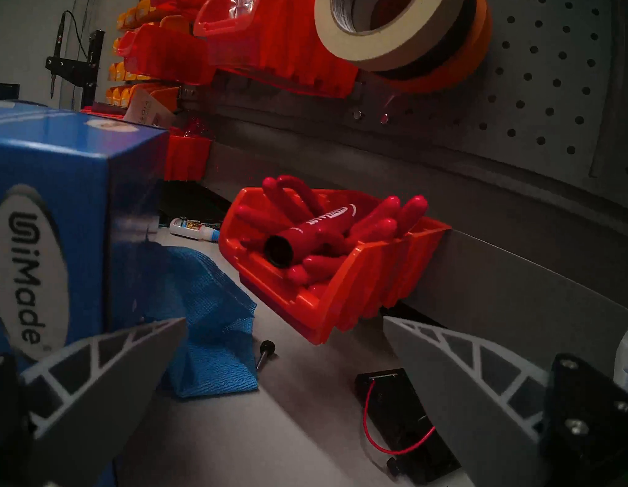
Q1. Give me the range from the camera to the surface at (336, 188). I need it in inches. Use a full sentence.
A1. The distance from the camera to the surface at (336, 188) is 13.1 inches.

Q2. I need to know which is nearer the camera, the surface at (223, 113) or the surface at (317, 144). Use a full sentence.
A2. Weighing the surface at (223, 113) against the surface at (317, 144) for camera distance, the nearer is the surface at (317, 144).

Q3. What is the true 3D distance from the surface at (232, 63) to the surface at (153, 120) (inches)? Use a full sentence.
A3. The segment joining the surface at (232, 63) and the surface at (153, 120) has a length of 14.7 inches.

